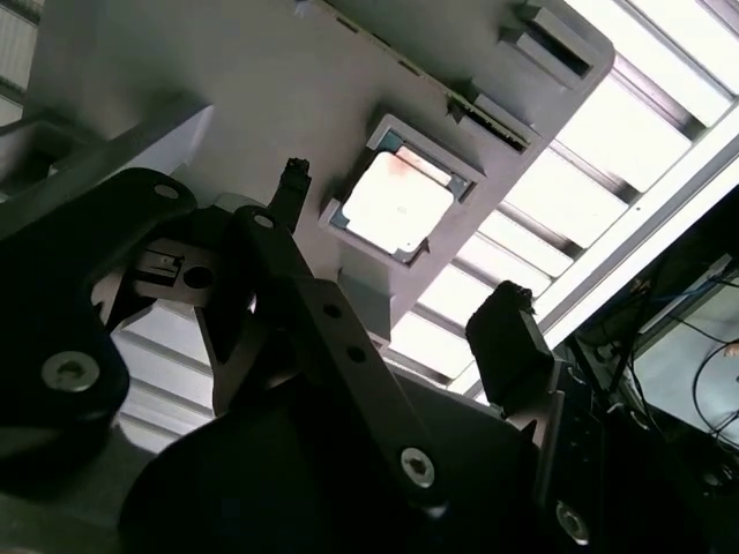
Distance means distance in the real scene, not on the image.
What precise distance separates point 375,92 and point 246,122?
0.203ft

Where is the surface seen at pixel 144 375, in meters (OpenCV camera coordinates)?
(-0.154, 0.070, 0.315)

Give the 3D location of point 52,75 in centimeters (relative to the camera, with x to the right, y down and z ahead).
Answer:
(-14.2, -9.0, 20.5)

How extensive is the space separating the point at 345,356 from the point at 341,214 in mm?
155

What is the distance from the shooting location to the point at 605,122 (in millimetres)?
216

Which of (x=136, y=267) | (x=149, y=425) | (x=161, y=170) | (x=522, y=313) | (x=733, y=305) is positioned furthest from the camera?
(x=733, y=305)

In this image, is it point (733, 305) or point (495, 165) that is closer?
point (495, 165)

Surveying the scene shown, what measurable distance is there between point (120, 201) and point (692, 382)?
1570 mm

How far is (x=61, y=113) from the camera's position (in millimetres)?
214

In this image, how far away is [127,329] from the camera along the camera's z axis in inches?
11.51

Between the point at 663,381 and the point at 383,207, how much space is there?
138.9 cm

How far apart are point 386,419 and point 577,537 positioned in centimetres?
3.2

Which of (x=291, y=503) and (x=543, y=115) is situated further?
(x=543, y=115)

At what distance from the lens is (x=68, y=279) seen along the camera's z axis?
0.069 m

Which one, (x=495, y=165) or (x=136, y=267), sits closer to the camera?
(x=136, y=267)

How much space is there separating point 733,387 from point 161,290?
164.4cm

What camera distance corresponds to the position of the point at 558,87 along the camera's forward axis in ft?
0.658

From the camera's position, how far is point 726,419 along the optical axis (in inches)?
53.83

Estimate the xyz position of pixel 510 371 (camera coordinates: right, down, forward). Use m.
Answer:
(0.039, 0.026, 0.125)

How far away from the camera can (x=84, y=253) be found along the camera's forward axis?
0.075m

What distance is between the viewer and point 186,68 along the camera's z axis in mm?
201

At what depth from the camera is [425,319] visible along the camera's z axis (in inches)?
11.18

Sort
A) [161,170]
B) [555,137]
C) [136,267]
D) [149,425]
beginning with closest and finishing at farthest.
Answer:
[136,267] < [161,170] < [555,137] < [149,425]
